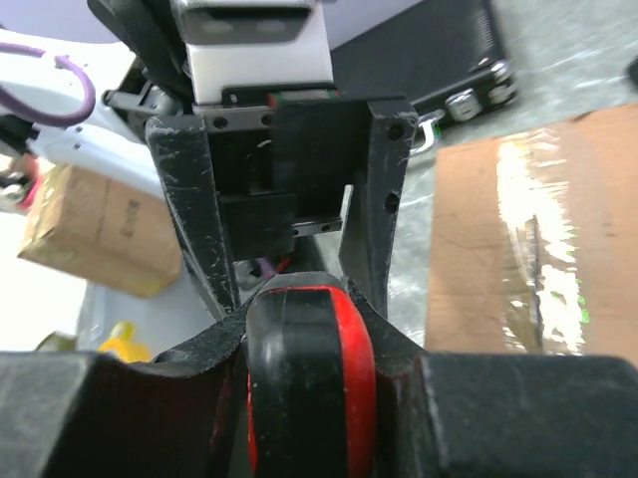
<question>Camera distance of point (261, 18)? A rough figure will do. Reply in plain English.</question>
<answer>Estimated at 14 cm.</answer>
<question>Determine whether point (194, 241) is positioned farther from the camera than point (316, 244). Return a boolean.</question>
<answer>false</answer>
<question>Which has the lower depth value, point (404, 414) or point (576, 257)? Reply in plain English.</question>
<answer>It looks like point (404, 414) is nearer.</answer>
